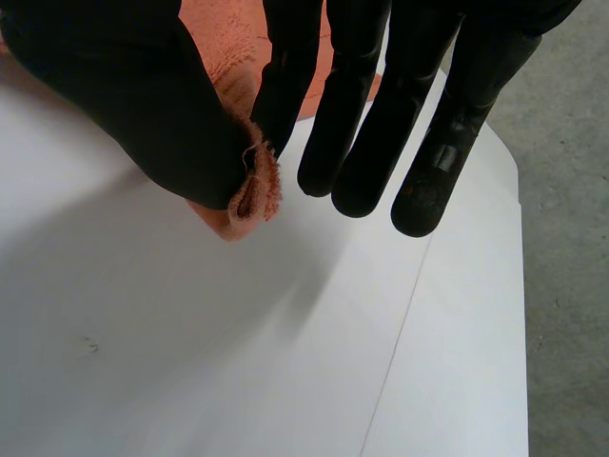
1. Please tell me whether the spot at pixel (304, 358) or the spot at pixel (547, 226) is farther from the camera.
The spot at pixel (547, 226).
2. How far is the spot at pixel (92, 378) to the spot at pixel (547, 226) (millimeters)?
About 765 millimetres.
3. I'd like the distance from the camera to the spot at pixel (87, 367). Measure in millimeters.
About 124 millimetres.
4. the depth at the spot at pixel (71, 320) (millimeters)?
About 128 millimetres.
5. From where this photo was taken, how far away is the spot at pixel (81, 122) (millimeters)?
About 165 millimetres.
6. How far off is the spot at pixel (92, 378) from whoever took this picture (millimeters)?
About 123 millimetres.
7. From this vantage point, how far off is the spot at pixel (495, 323) (millimeters)?
About 302 millimetres.
8. distance from the spot at pixel (81, 122) to the spot at pixel (495, 323) (millimeters)?
About 315 millimetres.
